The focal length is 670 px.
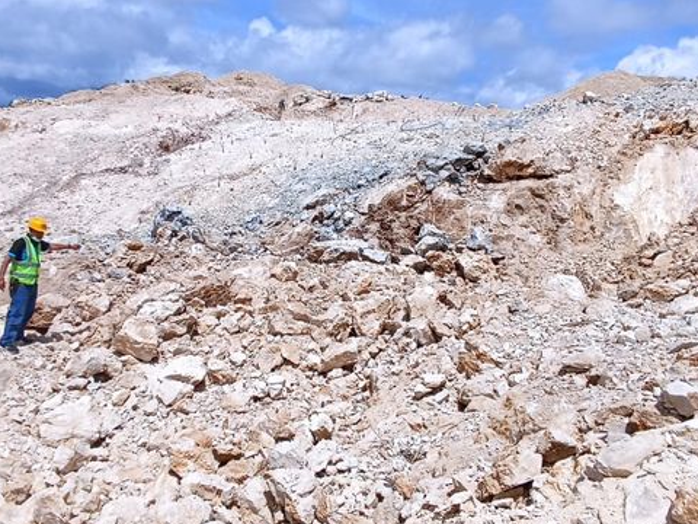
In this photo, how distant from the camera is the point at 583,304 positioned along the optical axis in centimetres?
676

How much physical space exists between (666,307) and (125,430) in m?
5.14

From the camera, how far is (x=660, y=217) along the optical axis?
776 cm

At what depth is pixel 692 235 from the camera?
24.1 feet

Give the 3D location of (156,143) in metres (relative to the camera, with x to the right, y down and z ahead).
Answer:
(-4.17, -2.56, 14.21)

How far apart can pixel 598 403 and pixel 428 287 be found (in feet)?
8.31

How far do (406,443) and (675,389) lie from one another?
6.56 ft

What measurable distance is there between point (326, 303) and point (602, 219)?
340cm

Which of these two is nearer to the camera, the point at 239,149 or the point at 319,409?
the point at 319,409

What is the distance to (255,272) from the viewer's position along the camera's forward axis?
7.88 metres

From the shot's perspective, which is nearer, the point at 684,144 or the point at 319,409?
the point at 319,409

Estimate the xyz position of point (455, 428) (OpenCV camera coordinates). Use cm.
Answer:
(85, 133, 542)

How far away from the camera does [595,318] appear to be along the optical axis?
247 inches

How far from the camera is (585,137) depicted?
29.3 ft

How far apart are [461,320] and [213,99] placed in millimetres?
14294

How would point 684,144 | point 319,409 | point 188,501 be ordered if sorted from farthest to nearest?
point 684,144 > point 319,409 > point 188,501

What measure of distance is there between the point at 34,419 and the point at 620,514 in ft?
17.3

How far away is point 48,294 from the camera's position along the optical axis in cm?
807

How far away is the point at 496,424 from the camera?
17.2 ft

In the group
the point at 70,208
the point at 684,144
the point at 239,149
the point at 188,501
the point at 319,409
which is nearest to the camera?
the point at 188,501

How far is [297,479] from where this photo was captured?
5190 mm

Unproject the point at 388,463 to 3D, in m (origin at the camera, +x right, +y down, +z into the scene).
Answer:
(0.31, 1.58, 5.30)

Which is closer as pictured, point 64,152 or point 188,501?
point 188,501
